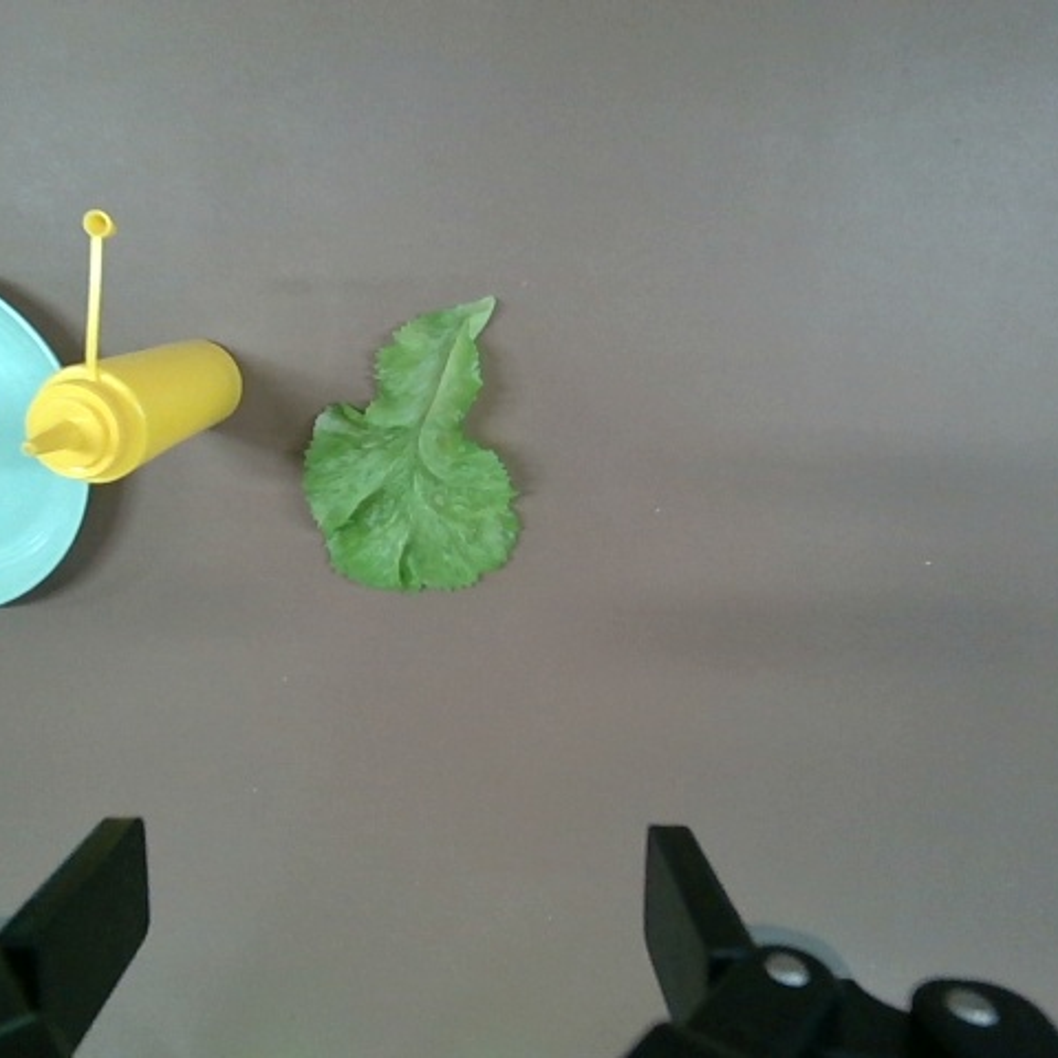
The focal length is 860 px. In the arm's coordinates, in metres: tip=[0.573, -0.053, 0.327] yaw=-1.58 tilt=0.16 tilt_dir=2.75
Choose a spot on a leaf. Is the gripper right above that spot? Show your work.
Leaf: at (413, 501)
Going straight down, the gripper lands at: (467, 493)
Gap right in the image ≈ -0.031 m
Gap up in the image ≈ -0.006 m
Image right, in the arm's axes = (cos(yaw), sin(yaw)) = (cos(-1.58), sin(-1.58)) = (-0.009, -1.000)
Image up, in the arm's axes = (-sin(yaw), cos(yaw)) = (1.000, -0.009)
Move = gap right × image right + gap up × image up = -0.031 × (-0.009, -1.000) + (-0.006) × (1.000, -0.009) = (-0.006, 0.031) m
New position = tip + move = (0.573, -0.053) + (-0.006, 0.031) = (0.567, -0.022) m
Distance to move = √((-0.006)² + 0.031²) = 0.032 m
Lined up (within 0.02 m)? 0.032 ≥ 0.02, so no
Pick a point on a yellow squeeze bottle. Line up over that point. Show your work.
Yellow squeeze bottle: at (104, 417)
Going straight down, the gripper lands at: (467, 493)
Gap right in the image ≈ -0.136 m
Gap up in the image ≈ 0.059 m
Image right, in the arm's axes = (cos(yaw), sin(yaw)) = (cos(-1.58), sin(-1.58)) = (-0.009, -1.000)
Image up, in the arm's axes = (-sin(yaw), cos(yaw)) = (1.000, -0.009)
Move = gap right × image right + gap up × image up = -0.136 × (-0.009, -1.000) + 0.059 × (1.000, -0.009) = (0.060, 0.135) m
New position = tip + move = (0.573, -0.053) + (0.060, 0.135) = (0.633, 0.082) m
Distance to move = √(0.060² + 0.135²) = 0.148 m
Lined up already (within 0.02 m)? 0.148 ≥ 0.02, so no
